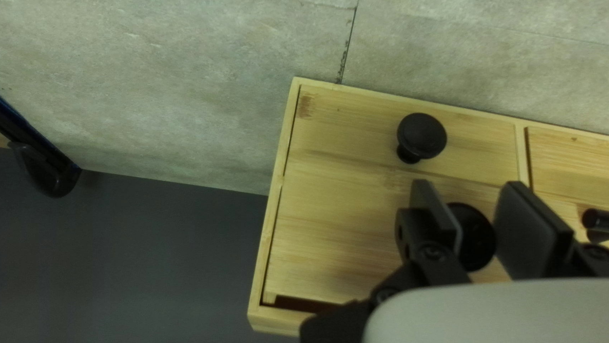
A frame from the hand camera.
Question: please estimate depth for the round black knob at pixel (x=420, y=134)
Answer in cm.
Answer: 21.3 cm.

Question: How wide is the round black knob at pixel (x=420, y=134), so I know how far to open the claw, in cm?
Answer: 2.8 cm.

